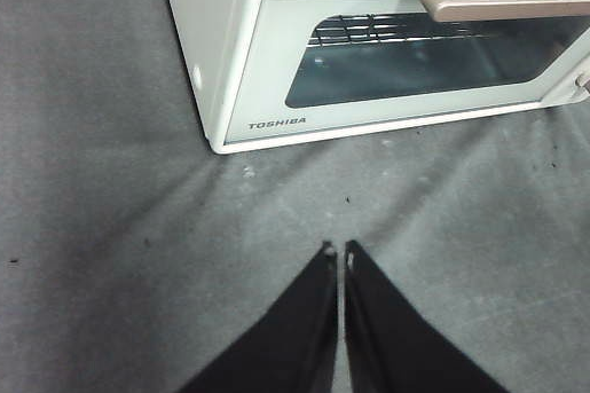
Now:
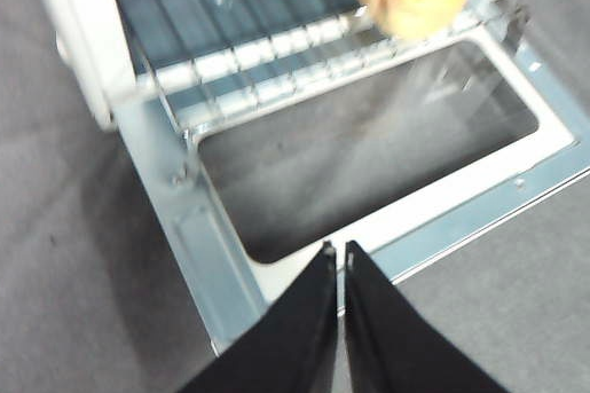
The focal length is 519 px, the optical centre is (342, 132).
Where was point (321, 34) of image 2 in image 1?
[405, 114]
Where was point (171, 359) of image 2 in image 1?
hidden
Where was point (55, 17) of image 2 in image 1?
[228, 71]
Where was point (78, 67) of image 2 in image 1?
[222, 111]
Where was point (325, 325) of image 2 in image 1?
on the gripper
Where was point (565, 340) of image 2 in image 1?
out of view
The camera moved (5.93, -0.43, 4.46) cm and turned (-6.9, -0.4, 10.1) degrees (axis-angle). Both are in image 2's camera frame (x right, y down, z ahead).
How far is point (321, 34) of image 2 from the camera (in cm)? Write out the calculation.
Same point in image 1: (405, 114)
Lens distortion: small
With the camera's turn undone = (405, 114) rotated by (6.9, 0.4, -10.1) degrees = (400, 40)
Parallax in x = 400 - 321 = 79 px
Pixels from centre = 400 - 342 = 58 px
Depth = (focal length * move right - pixels from centre * move ahead) / parallax = (519 * 5.93 - 58 * 4.46) / 79 = (3077.67 - 258.68) / 79 = 2818.99 / 79 = 35.7 cm
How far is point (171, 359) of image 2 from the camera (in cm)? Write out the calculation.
Same point in image 1: hidden, so can't triangulate
Estimated depth: about 28.5 cm
